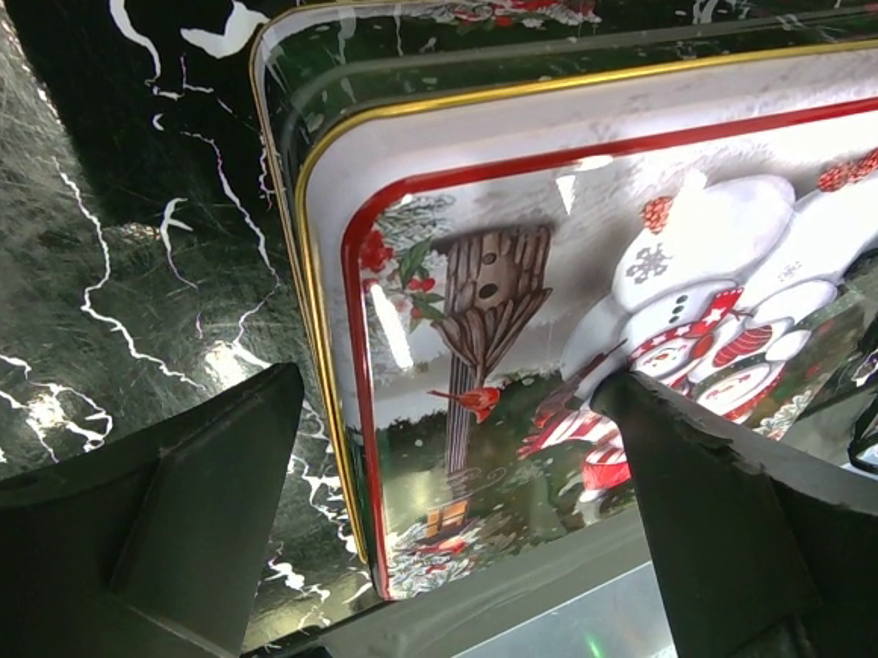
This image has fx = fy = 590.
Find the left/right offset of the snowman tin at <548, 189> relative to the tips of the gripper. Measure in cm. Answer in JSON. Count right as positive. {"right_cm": 1.5}
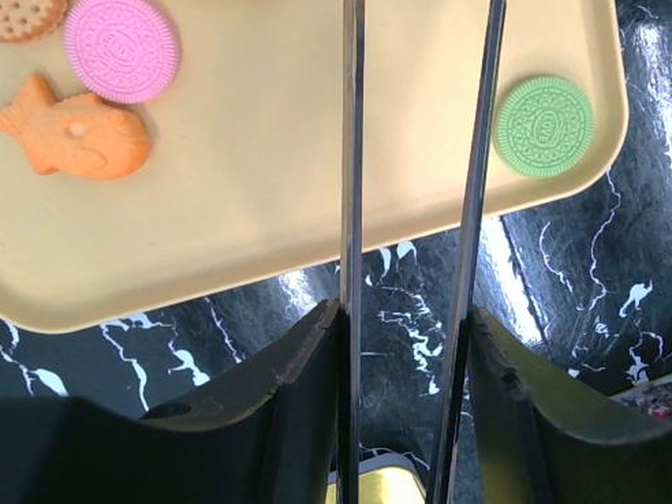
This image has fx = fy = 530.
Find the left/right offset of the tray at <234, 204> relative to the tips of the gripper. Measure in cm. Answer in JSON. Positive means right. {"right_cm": -8.2}
